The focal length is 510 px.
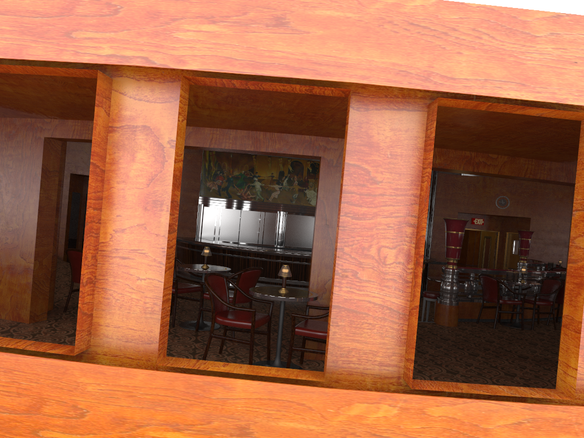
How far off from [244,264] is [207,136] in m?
7.12

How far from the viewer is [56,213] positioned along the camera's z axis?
20.5ft

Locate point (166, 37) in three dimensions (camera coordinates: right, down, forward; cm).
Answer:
(-61, -91, 244)

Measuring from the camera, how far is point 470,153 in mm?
5198

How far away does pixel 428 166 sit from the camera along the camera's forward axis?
253 centimetres

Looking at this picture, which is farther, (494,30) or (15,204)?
(15,204)

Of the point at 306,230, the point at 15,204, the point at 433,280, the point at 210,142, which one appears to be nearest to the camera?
the point at 210,142

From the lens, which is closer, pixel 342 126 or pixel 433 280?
pixel 342 126

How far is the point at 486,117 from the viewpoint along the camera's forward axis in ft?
12.0

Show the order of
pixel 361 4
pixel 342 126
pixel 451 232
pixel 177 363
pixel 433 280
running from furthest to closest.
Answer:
pixel 433 280 → pixel 451 232 → pixel 342 126 → pixel 177 363 → pixel 361 4

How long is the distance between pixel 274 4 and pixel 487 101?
1.21 metres

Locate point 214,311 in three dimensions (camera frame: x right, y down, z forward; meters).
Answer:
(-0.72, 0.78, 4.66)

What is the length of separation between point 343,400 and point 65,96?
3.39 m

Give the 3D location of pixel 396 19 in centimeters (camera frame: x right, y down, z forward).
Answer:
(50, -98, 241)

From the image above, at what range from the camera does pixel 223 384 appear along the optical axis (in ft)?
8.01

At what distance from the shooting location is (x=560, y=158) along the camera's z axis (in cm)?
514

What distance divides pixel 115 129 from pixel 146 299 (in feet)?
3.02

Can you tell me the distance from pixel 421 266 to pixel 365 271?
0.95 ft

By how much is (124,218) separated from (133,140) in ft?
1.37

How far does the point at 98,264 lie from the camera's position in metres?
2.70

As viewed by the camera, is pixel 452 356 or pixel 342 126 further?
pixel 452 356

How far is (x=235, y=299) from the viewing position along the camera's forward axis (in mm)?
5717

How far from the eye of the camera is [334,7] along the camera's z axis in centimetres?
240
